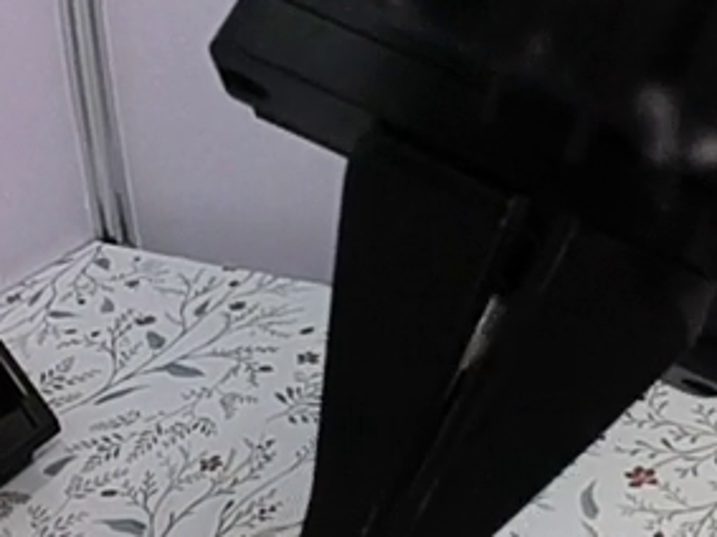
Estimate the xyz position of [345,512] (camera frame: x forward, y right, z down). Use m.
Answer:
(0.107, -0.002, 0.031)

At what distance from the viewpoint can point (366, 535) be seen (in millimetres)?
107

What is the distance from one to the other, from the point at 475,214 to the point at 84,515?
430mm

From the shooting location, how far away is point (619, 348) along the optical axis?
0.098 metres

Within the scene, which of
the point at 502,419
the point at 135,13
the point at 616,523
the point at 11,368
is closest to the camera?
the point at 502,419

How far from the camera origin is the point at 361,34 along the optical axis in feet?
0.335

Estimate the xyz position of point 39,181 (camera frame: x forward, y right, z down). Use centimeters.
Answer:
(79.6, -30.9, -8.2)

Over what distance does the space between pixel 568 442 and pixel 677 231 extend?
0.028 metres

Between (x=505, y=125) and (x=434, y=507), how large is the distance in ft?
0.157

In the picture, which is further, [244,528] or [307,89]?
[244,528]

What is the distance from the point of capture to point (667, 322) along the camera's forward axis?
0.097m

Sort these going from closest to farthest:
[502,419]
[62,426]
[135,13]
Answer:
[502,419], [62,426], [135,13]

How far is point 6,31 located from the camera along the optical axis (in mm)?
727

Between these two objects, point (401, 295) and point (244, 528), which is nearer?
point (401, 295)

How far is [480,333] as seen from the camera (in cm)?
11.1

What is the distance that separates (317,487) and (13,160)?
0.739 m

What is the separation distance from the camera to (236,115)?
0.757 m

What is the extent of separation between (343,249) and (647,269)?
3.6 cm

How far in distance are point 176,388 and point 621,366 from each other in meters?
0.513

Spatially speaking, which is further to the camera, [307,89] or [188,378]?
[188,378]

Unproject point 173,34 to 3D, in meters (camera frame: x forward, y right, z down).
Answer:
(0.758, -0.171, -0.211)

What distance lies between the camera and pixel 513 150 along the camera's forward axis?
0.099m

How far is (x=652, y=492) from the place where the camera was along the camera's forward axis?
0.446 metres
